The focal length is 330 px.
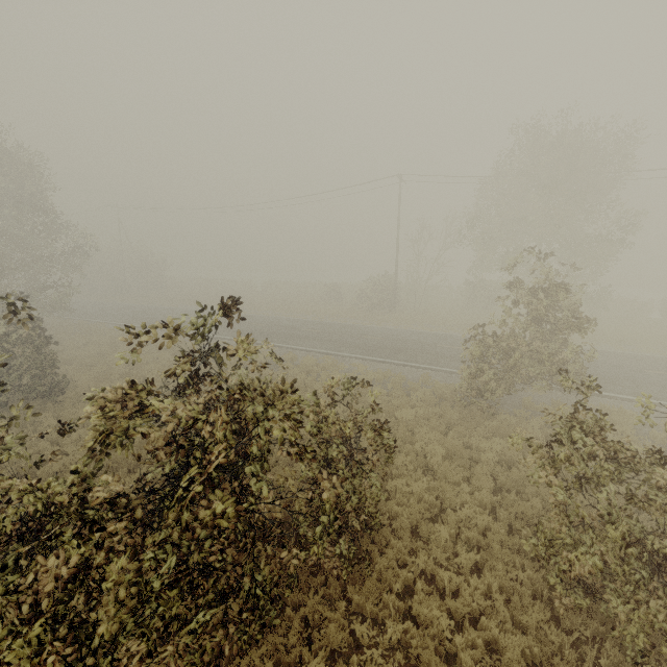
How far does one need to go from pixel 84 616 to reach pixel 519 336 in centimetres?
1307

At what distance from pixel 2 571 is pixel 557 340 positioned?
1506 centimetres

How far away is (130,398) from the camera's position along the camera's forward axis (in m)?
4.50

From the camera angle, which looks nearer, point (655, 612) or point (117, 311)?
point (655, 612)

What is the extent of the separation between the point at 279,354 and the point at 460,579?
51.2 feet

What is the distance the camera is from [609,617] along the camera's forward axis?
5.85 m

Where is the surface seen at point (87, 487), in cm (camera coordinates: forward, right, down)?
(425, -314, 196)

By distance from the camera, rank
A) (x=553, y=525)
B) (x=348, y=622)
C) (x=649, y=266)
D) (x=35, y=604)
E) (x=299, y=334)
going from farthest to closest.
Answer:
(x=649, y=266)
(x=299, y=334)
(x=348, y=622)
(x=553, y=525)
(x=35, y=604)

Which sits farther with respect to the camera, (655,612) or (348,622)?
(348,622)

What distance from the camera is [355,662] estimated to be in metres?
5.33

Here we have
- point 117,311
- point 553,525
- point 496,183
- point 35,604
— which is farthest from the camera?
point 117,311

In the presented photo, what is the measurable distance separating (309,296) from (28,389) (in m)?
28.9

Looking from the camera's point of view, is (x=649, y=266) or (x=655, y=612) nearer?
(x=655, y=612)

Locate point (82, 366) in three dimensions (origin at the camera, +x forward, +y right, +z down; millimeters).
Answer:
(19094, -14350, 1880)

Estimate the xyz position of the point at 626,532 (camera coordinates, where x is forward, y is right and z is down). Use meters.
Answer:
(4.78, 4.21, 2.85)

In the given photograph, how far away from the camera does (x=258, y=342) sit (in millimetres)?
22812

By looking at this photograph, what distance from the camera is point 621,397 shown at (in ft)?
46.1

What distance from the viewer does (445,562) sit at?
736 centimetres

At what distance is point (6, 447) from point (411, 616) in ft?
24.2

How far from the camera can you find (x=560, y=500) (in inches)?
225
